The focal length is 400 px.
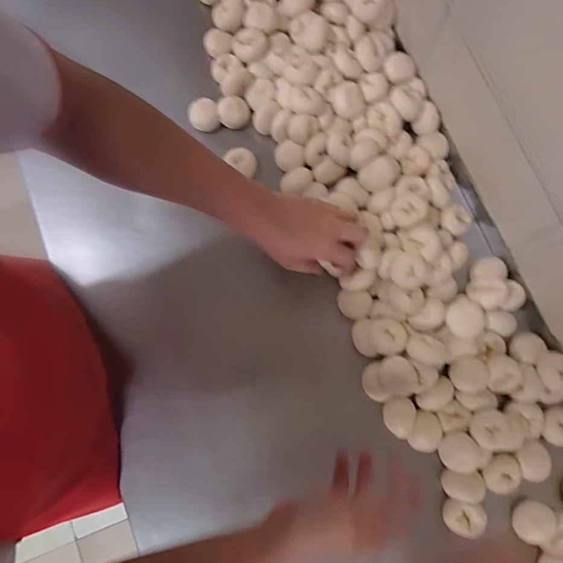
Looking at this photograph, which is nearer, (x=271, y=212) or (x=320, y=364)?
(x=271, y=212)

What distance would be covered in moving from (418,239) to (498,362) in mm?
192

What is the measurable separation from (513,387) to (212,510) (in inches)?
16.58

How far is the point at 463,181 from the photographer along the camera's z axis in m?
0.61

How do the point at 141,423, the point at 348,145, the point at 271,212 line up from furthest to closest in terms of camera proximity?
the point at 348,145
the point at 141,423
the point at 271,212

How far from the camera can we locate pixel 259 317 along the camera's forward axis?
23.83 inches

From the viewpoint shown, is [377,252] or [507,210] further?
[507,210]

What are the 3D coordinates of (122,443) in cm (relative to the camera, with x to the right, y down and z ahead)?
(-21.6, 22.1, 52.4)

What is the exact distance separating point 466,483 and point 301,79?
0.59 m

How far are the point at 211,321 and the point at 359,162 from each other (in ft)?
1.04

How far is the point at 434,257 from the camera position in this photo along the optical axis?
0.54m

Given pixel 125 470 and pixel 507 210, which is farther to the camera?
pixel 507 210

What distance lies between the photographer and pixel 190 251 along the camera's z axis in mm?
610

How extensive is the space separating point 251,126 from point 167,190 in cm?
26.4

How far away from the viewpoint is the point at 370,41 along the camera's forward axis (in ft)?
2.05

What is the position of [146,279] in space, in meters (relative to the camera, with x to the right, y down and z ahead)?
(-0.206, -0.003, 0.604)

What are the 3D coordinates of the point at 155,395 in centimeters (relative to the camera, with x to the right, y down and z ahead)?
(-18.0, 16.4, 55.9)

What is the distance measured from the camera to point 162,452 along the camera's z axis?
1.708 feet

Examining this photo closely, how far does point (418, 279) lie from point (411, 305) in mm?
35

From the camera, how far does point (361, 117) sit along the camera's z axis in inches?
24.49

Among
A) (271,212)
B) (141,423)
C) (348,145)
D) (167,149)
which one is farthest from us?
(348,145)

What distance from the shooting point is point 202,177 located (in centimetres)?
41.9

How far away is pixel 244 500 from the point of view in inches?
19.75
